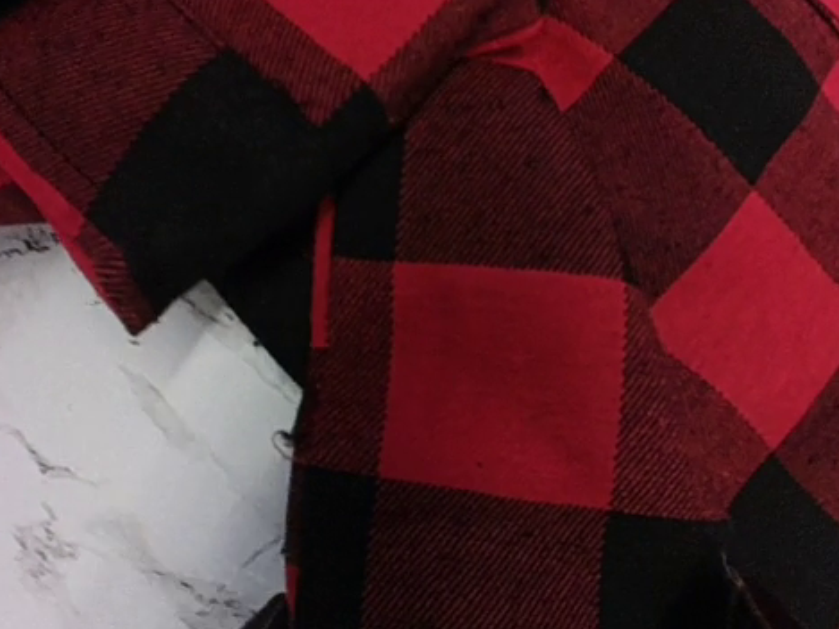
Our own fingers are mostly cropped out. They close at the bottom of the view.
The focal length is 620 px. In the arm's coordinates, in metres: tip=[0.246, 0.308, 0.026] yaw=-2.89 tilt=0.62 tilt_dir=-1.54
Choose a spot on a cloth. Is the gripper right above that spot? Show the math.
Cloth: at (643, 215)
Where the gripper would land: (502, 624)
Error right in the image ≈ 0.029 m
Error up in the image ≈ 0.073 m
Image right, in the arm's axes = (cos(yaw), sin(yaw)) = (cos(-2.89), sin(-2.89)) = (-0.969, -0.249)
Image up, in the arm's axes = (-sin(yaw), cos(yaw)) = (0.249, -0.969)
Move = error right × image right + error up × image up = 0.029 × (-0.969, -0.249) + 0.073 × (0.249, -0.969) = (-0.010, -0.078) m
New position = tip + move = (0.246, 0.308) + (-0.010, -0.078) = (0.236, 0.230) m
Length of the move = √((-0.010)² + (-0.078)²) = 0.079 m
Lined up (within 0.02 m)? 0.079 ≥ 0.02, so no
